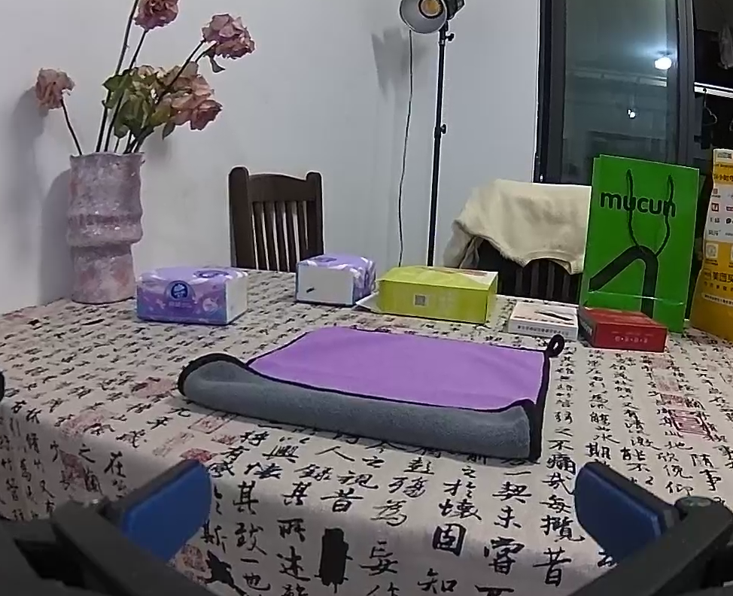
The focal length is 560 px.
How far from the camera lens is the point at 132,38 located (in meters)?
0.94

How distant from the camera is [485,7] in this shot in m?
2.17

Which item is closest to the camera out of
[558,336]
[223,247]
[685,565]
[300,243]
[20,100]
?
[685,565]

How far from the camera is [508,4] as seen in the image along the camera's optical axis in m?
2.14

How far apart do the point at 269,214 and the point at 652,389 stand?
3.713 ft

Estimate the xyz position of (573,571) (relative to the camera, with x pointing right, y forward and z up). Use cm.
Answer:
(11.0, 26.0, -14.6)

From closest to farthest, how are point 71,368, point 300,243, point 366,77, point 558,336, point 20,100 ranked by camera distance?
point 71,368 → point 558,336 → point 20,100 → point 300,243 → point 366,77

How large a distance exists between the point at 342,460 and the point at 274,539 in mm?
75

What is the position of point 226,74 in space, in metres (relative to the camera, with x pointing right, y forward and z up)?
(-0.338, 1.245, 0.539)

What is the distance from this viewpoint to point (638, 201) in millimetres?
799

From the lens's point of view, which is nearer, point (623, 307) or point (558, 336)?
point (558, 336)

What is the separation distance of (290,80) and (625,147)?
149.6cm

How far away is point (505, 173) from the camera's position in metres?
2.25

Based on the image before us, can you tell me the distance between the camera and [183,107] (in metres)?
0.77

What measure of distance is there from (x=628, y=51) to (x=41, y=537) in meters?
2.60

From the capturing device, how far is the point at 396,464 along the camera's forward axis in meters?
0.37

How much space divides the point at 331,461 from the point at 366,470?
27 millimetres

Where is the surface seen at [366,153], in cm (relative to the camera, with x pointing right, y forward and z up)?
(-0.2, 206.0, 54.2)

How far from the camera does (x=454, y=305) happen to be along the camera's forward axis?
80.5 centimetres

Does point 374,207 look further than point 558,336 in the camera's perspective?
Yes

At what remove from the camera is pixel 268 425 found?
427 millimetres

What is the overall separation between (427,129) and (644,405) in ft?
6.05

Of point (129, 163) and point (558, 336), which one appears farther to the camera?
point (129, 163)
